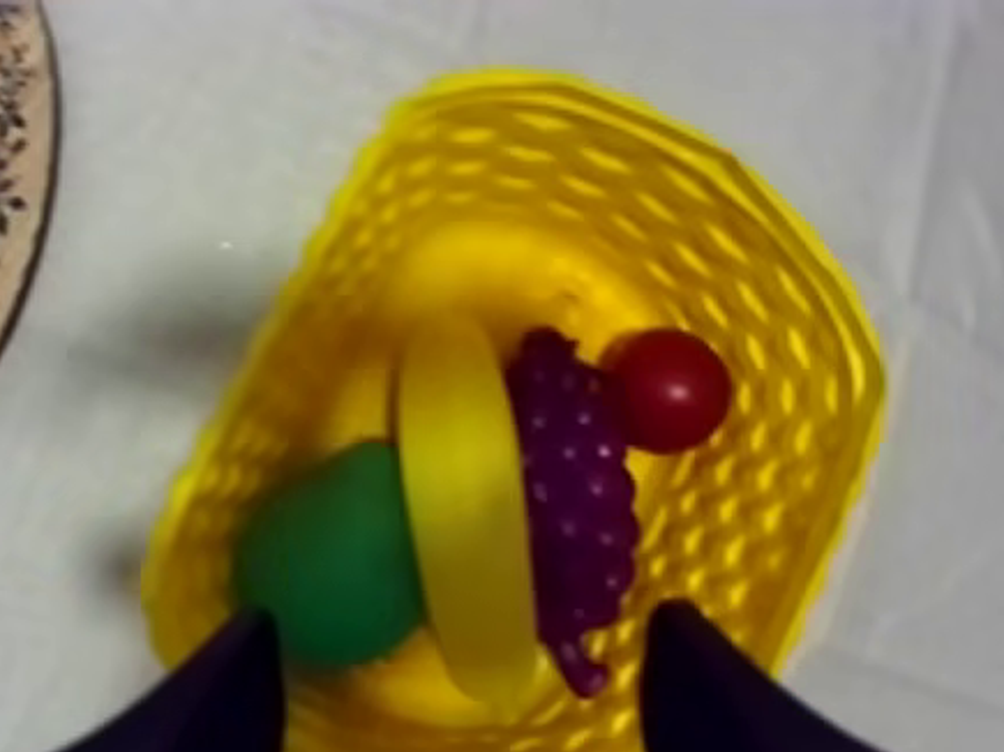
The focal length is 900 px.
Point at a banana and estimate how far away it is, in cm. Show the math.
Location: (467, 501)
Opposite edges: (410, 527), (524, 509)
Span in pixels = sqrt((524 - 410)**2 + (527 - 509)**2) = 115 px
True span ~ 3.4 cm
Depth = focal length * true span / span in pixels = 900 * 3.4 / 115 = 26.6 cm
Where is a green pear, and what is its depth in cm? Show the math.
Location: (328, 554)
Opposite edges: (307, 471), (342, 668)
Span in pixels = sqrt((342 - 307)**2 + (668 - 471)**2) = 200 px
True span ~ 6.3 cm
Depth = focal length * true span / span in pixels = 900 * 6.3 / 200 = 28.4 cm
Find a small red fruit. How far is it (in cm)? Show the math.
Location: (668, 388)
Opposite edges: (647, 331), (691, 447)
Span in pixels = sqrt((691 - 647)**2 + (447 - 331)**2) = 124 px
True span ~ 4.4 cm
Depth = focal length * true span / span in pixels = 900 * 4.4 / 124 = 31.9 cm
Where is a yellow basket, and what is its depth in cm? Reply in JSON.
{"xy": [785, 277], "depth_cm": 27.9}
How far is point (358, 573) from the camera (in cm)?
26.1
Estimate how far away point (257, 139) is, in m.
0.313
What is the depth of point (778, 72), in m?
0.365
